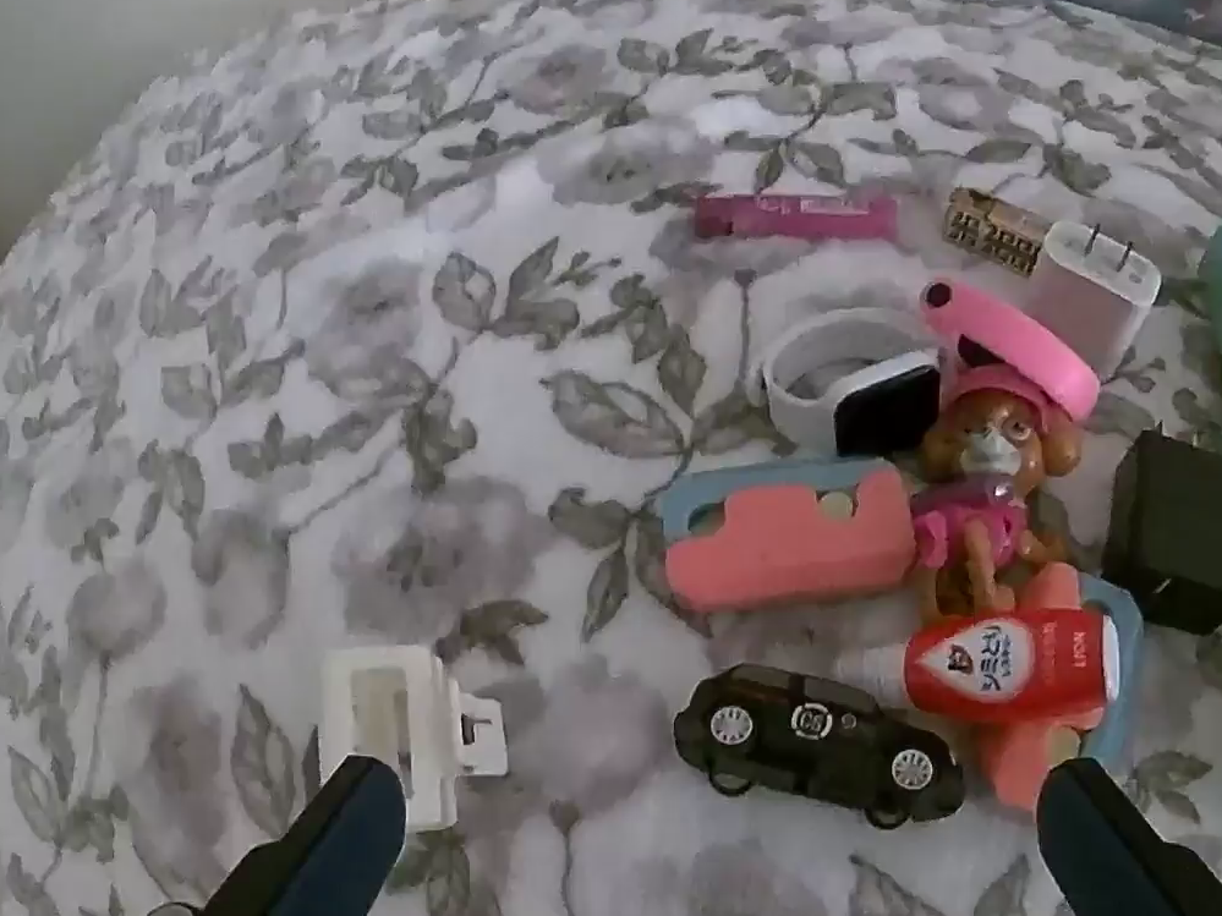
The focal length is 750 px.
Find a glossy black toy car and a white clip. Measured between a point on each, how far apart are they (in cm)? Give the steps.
Glossy black toy car: at (750, 725), depth: about 17.4 cm
White clip: at (396, 709), depth: about 19.2 cm
Offset in the image plane: about 9.7 cm
Depth offset = 19.2 - 17.4 = 1.8 cm
Total distance = sqrt(offset in the image plane^2 + depth offset^2) = sqrt(9.7^2 + 1.8^2) = 9.9 cm
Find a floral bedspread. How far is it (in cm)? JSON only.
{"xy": [368, 339], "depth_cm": 27.7}
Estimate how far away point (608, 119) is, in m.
0.324
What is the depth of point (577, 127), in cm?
32.2
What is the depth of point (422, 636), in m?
0.224
